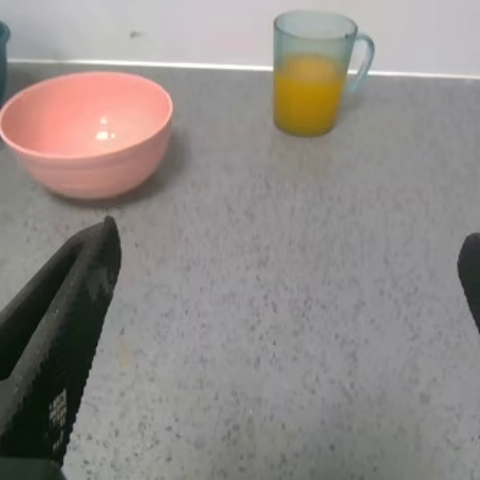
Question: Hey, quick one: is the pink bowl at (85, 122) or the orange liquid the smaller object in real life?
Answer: orange liquid

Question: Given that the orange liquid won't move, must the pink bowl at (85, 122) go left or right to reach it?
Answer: right

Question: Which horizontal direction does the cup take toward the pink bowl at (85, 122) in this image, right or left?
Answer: left

